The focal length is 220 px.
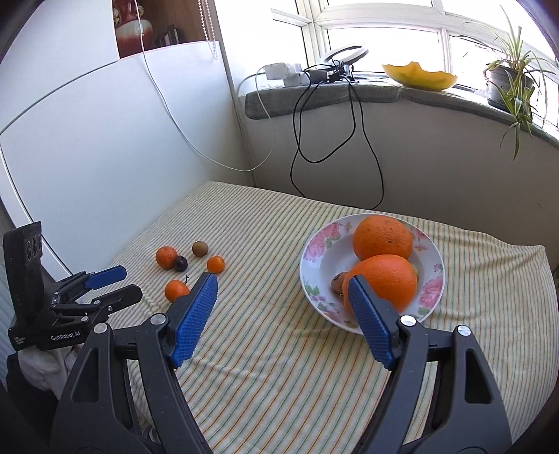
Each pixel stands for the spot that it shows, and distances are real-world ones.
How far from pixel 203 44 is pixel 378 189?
0.616 metres

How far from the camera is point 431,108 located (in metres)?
0.315

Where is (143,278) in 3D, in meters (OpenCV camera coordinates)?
(-0.235, 0.099, 0.308)

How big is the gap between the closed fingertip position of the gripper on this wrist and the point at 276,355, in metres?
0.119

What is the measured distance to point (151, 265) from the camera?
331 millimetres

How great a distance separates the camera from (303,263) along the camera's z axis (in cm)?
24.6

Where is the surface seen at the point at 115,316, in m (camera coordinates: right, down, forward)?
(-0.265, 0.154, 0.244)

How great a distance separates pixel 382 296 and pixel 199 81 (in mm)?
599

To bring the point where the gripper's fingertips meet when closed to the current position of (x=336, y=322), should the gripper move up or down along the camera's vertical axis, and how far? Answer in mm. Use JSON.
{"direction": "down", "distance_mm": 58}

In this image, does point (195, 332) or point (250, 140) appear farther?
point (250, 140)

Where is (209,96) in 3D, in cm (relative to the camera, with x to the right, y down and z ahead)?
(-19.4, -33.7, 49.4)

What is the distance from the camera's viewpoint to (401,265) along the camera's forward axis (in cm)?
17.0

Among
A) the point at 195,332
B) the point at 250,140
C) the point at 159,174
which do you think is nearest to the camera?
the point at 195,332

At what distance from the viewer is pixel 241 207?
42.0cm

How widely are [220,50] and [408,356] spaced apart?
0.711m

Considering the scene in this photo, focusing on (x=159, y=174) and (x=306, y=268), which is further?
(x=159, y=174)

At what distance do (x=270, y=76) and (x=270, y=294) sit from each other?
0.571 m

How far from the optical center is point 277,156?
0.608 meters

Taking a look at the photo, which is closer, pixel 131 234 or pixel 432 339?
pixel 432 339

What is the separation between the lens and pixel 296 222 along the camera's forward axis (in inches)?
13.95

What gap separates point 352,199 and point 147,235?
0.521 meters

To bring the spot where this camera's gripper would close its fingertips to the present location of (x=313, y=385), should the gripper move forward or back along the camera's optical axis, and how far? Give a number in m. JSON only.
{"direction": "forward", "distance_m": 0.029}

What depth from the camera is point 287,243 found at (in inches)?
12.64

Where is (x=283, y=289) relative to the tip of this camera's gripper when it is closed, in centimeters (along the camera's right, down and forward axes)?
(0.3, 4.9, 13.1)

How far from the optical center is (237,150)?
63.6 centimetres

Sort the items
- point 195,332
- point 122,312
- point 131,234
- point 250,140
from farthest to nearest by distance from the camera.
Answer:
1. point 250,140
2. point 131,234
3. point 122,312
4. point 195,332

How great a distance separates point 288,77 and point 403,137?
0.322 metres
